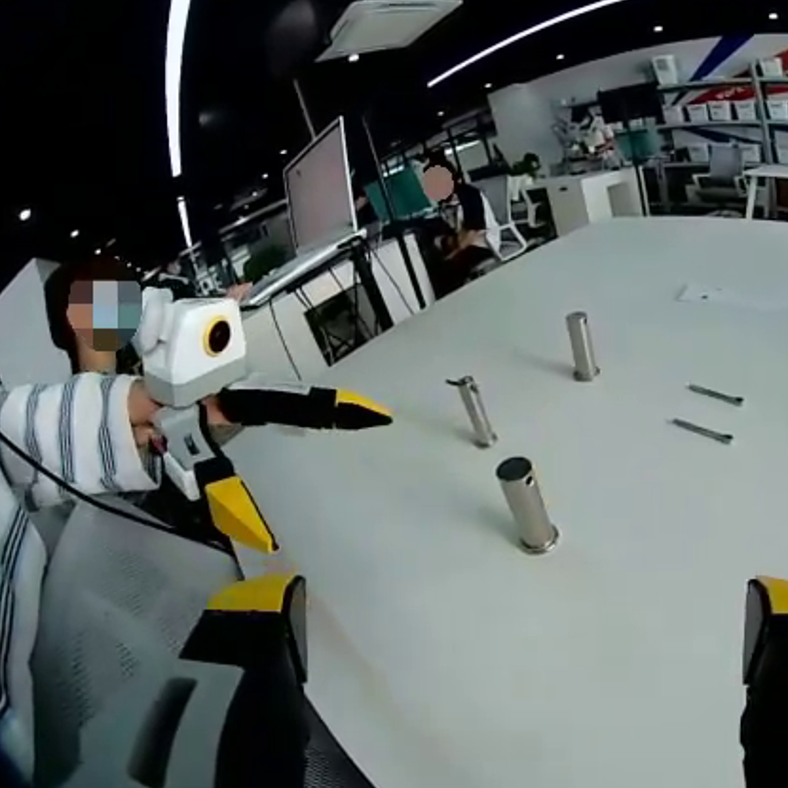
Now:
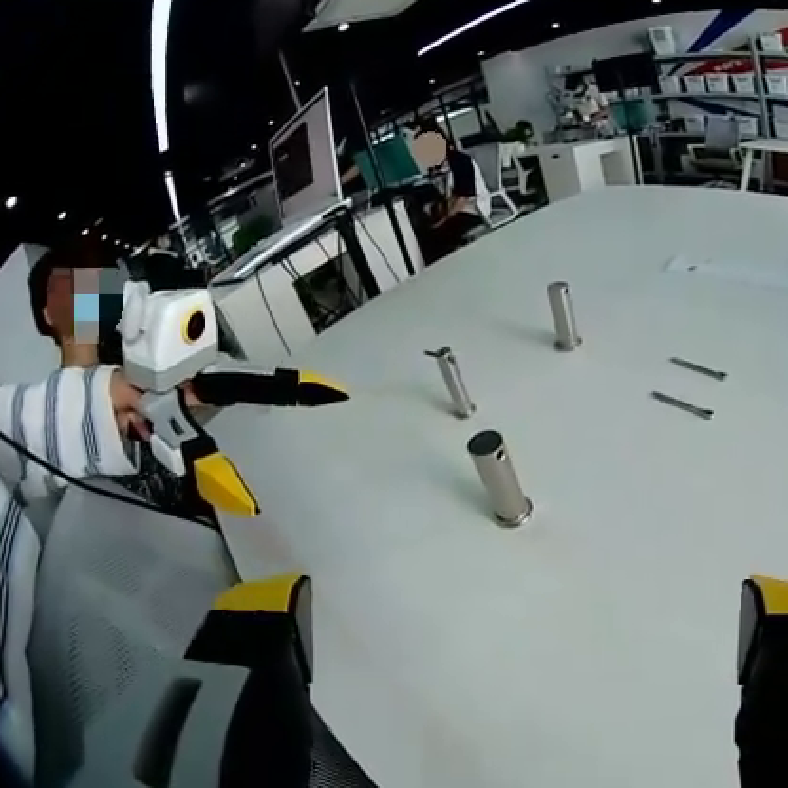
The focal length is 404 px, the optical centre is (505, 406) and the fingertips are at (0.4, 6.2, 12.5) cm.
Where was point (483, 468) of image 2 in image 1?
[511, 494]
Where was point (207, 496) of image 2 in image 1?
[221, 526]
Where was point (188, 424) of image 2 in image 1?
[206, 444]
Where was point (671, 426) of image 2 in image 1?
[691, 452]
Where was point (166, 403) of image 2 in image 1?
[184, 419]
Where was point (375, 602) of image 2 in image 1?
[397, 630]
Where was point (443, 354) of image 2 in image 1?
[465, 383]
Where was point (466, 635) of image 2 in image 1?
[492, 662]
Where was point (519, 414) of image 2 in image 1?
[542, 444]
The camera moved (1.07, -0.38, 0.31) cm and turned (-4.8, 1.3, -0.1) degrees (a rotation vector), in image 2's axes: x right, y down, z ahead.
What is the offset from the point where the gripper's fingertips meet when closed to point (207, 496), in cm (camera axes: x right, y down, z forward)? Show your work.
In image 1: (221, 526)
Lens distortion: too large to triangulate
Estimated depth ≈ 18.2 cm
Right of the camera ≈ -17.3 cm
Down from the camera ≈ 5.2 cm
From the fingertips = (right, down, depth) - fingertips = (-17.3, 5.2, 18.2) - (0.4, 6.2, 12.5) = (-17.7, -1.0, 5.7) cm
If I closed now, would that point be between the fingertips? no
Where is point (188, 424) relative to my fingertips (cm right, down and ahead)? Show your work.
In image 1: (206, 444)
Lens distortion: too large to triangulate
Estimated depth ≈ 20.4 cm
Right of the camera ≈ -20.8 cm
Down from the camera ≈ 1.2 cm
From the fingertips = (right, down, depth) - fingertips = (-20.8, 1.2, 20.4) - (0.4, 6.2, 12.5) = (-21.2, -5.0, 7.9) cm
If I closed now, would that point be between the fingertips? no
